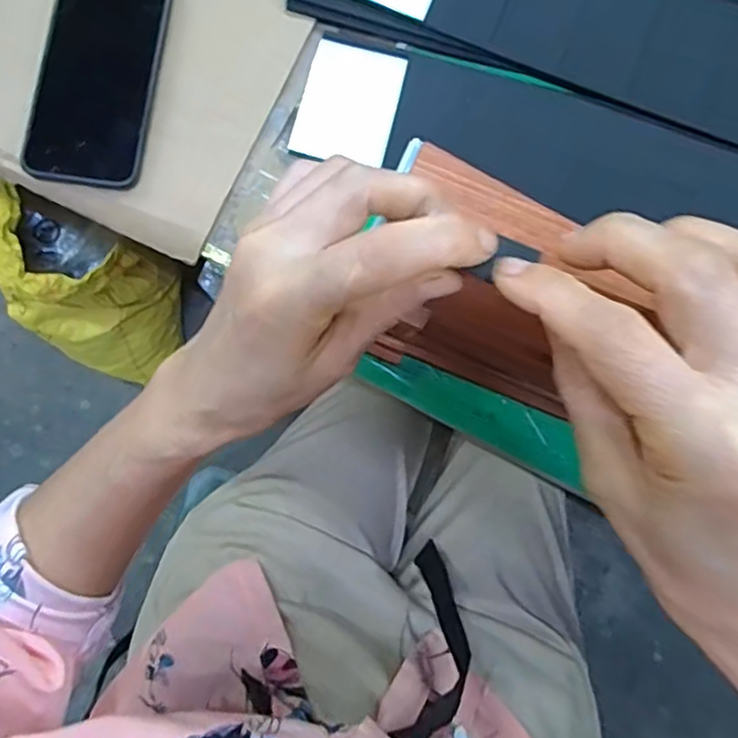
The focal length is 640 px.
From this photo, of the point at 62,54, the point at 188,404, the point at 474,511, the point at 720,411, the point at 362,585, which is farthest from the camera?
the point at 474,511

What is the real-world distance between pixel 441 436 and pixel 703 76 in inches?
15.47

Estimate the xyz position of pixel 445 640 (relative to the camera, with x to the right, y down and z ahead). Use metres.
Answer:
(0.048, 0.188, 0.514)

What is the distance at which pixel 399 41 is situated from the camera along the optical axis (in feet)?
1.40

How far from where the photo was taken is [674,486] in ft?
0.58

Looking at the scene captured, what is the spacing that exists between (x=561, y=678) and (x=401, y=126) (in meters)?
0.41

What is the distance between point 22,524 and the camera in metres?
0.28

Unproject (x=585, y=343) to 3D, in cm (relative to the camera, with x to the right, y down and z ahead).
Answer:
(5.5, -0.9, 18.0)

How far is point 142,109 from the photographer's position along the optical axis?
0.39m

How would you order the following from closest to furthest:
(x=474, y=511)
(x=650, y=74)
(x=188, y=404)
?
(x=188, y=404), (x=650, y=74), (x=474, y=511)

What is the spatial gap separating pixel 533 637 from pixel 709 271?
42.8cm

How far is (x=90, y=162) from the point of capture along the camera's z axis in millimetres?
380

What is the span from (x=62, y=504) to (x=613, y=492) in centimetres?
21.7

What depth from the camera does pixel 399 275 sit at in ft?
0.61

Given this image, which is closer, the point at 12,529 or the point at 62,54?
the point at 12,529

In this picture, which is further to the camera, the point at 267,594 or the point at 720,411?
the point at 267,594

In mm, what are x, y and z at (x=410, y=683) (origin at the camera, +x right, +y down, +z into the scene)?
(20, 192, 452)

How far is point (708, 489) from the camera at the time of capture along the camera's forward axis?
17.3cm

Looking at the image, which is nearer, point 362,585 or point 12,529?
point 12,529

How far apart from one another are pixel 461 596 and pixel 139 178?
406mm

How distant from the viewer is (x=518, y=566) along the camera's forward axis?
1.872 feet

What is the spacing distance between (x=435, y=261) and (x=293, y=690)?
0.33m

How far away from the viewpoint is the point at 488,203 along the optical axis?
290mm
